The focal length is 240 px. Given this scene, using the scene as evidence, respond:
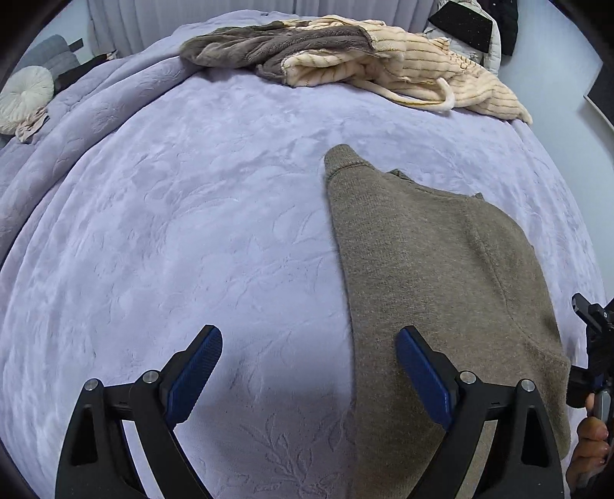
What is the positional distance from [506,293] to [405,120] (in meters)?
0.241

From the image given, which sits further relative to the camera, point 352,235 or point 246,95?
point 246,95

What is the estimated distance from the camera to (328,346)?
15.3 cm

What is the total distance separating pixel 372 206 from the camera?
0.173 m

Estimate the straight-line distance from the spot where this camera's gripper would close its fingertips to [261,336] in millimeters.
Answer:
42

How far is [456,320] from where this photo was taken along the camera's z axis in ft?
0.435

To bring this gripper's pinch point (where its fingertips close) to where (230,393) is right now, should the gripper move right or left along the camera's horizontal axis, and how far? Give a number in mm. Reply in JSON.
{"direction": "left", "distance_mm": 52}

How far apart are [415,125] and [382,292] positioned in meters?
0.238

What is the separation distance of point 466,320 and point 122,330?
261 mm

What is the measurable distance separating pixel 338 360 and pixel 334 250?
82mm

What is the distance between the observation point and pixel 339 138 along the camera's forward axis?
8.87 inches

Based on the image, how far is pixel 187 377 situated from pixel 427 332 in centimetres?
13.1

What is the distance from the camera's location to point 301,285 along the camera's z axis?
0.170 m

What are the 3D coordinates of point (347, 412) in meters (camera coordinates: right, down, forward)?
(0.026, 0.102, 0.135)

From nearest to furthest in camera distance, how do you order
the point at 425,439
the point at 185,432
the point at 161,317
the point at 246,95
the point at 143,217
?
the point at 425,439 → the point at 185,432 → the point at 161,317 → the point at 143,217 → the point at 246,95

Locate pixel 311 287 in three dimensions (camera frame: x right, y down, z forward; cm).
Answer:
(0.2, 1.9, 17.0)

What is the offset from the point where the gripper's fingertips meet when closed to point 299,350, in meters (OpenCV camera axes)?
(-0.006, 0.025, 0.020)

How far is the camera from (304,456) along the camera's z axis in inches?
4.73

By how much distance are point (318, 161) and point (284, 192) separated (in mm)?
50

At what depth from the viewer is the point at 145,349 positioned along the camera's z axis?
14.0cm

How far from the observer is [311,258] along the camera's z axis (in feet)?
0.584

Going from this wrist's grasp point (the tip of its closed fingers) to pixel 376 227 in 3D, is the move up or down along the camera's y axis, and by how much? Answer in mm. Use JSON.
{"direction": "up", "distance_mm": 59}

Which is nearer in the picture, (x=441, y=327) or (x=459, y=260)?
(x=441, y=327)

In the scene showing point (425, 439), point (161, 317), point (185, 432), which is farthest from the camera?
point (161, 317)

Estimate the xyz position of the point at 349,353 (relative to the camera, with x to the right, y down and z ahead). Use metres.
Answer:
(0.028, 0.064, 0.152)

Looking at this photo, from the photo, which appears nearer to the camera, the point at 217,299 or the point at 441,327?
the point at 441,327

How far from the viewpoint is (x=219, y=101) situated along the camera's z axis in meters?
0.275
